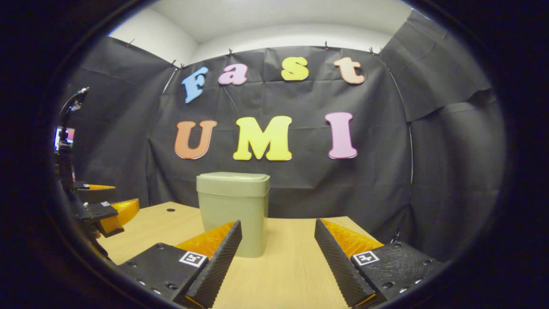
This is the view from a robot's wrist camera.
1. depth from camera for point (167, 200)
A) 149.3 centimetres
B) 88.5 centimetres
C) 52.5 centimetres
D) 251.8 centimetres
B)
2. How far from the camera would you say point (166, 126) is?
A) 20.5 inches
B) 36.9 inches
B)
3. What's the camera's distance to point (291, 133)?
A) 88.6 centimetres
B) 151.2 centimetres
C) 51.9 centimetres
A)
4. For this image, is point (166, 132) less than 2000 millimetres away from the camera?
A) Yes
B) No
A)
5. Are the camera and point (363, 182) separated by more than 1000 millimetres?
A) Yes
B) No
B)
